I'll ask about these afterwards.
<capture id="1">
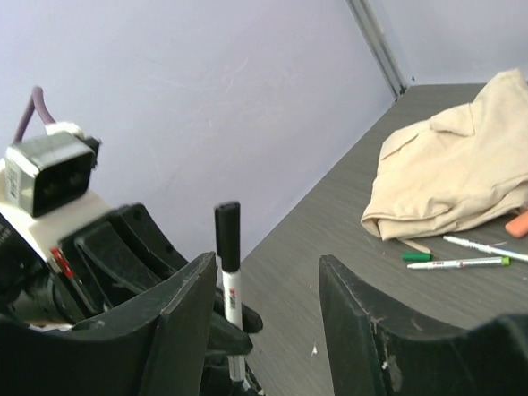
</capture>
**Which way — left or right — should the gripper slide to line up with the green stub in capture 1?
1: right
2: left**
1

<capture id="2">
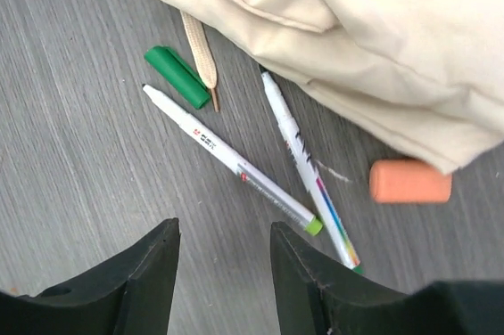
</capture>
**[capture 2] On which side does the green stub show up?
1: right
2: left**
2

